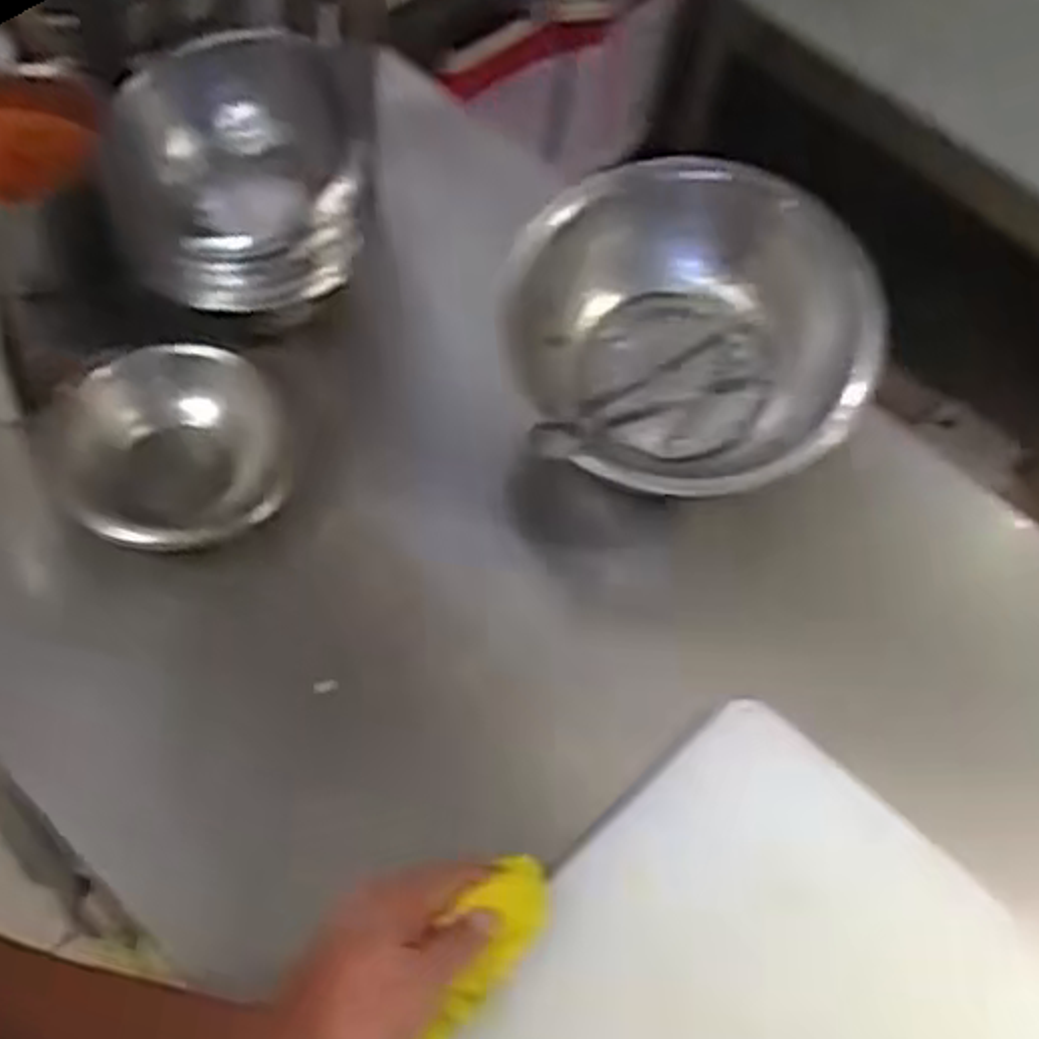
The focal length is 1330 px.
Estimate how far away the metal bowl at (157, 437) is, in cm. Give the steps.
Endpoints: (52, 451), (291, 451)
Physical size ≈ 14.5 cm
Size in pixels = 291 - 52 = 239 px
Distance = focal length · physical size / size in pixels = 1330 · 14.5 / 239 = 80.7 cm
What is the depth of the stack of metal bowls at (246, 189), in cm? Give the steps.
Endpoints: (239, 29), (237, 316)
Physical size ≈ 17.7 cm
Size in pixels = √((239 - 237)² + (316 - 29)²) = 287 px
Distance = focal length · physical size / size in pixels = 1330 · 17.7 / 287 = 82.0 cm
